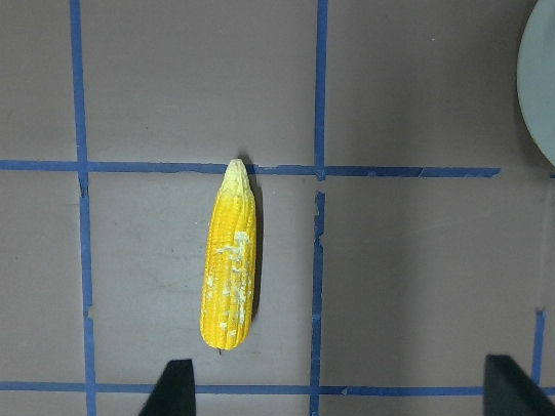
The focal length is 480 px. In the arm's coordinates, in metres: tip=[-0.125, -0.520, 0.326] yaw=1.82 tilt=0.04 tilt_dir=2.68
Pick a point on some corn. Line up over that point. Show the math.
Corn: pixel (229, 267)
Going straight down, the gripper lands at: (305, 227)
Offset right in the picture: about -0.073 m
Offset up in the picture: about -0.031 m
Picture right, in the arm's axes = (cos(yaw), sin(yaw)) = (cos(1.82), sin(1.82)) = (-0.247, 0.969)
Picture up, in the arm's axes = (-sin(yaw), cos(yaw)) = (-0.969, -0.247)
Move = offset right * picture right + offset up * picture up = -0.073 * (-0.247, 0.969) + (-0.031) * (-0.969, -0.247) = (0.048, -0.063) m
Goal = tip + move = (-0.125, -0.520) + (0.048, -0.063) = (-0.077, -0.583) m
Length of the move = sqrt(0.048^2 + (-0.063)^2) = 0.079 m
Lined up before moving (within 0.02 m)? 0.079 >= 0.02, so no
